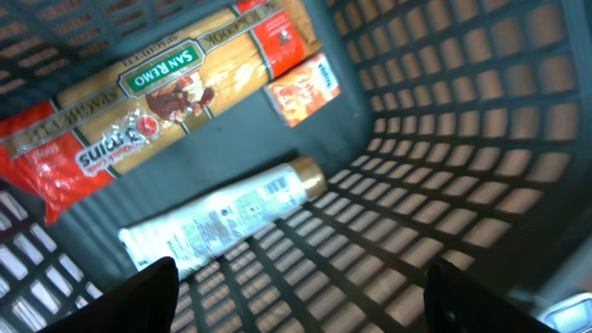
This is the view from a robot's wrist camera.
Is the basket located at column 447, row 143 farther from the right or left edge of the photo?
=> left
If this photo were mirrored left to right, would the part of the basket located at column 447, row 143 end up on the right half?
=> no
